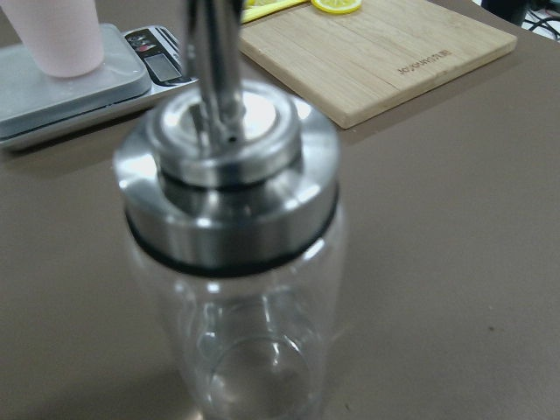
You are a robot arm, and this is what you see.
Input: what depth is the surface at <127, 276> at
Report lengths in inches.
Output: 10.4 inches
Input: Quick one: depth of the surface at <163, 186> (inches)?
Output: 6.6 inches
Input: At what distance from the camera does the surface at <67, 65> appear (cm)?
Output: 35.0 centimetres
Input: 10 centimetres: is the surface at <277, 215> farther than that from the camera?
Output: Yes
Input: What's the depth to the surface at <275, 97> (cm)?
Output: 19.0 centimetres
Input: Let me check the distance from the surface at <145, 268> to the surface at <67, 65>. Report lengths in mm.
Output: 207 millimetres
